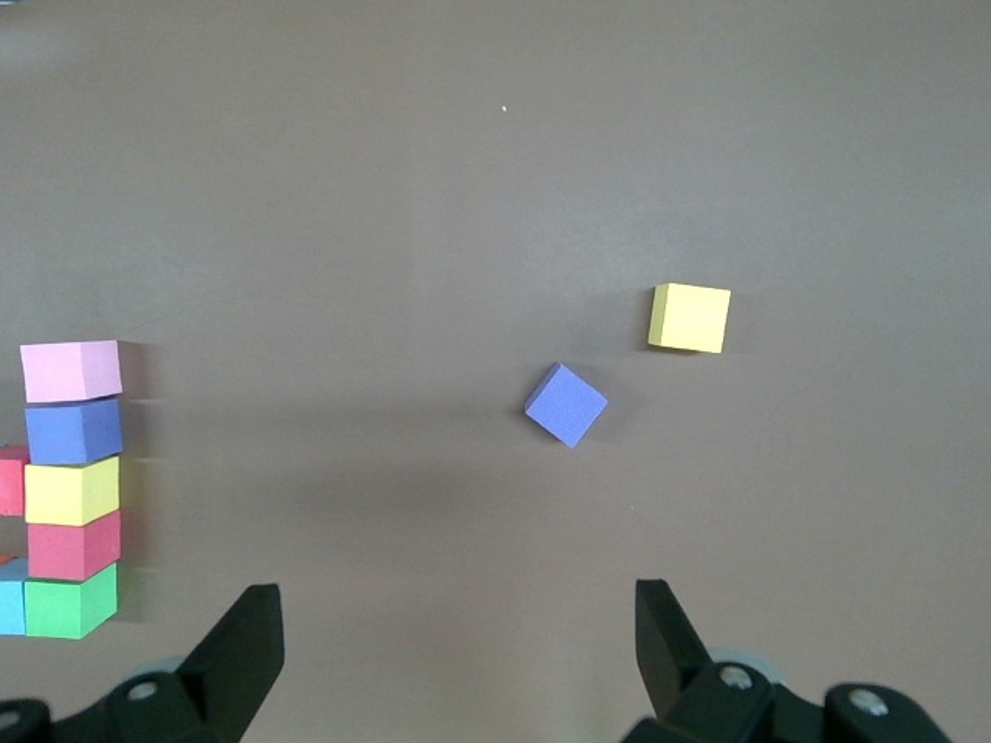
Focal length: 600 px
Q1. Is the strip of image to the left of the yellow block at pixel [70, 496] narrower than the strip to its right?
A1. yes

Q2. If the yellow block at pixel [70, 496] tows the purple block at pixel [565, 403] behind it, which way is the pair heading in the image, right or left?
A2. left

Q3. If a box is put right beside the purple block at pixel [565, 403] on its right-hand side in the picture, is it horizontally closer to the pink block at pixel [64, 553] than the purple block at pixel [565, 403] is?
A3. no

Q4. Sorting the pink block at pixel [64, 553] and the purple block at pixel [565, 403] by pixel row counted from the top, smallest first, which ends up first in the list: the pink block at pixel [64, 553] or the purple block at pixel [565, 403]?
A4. the purple block

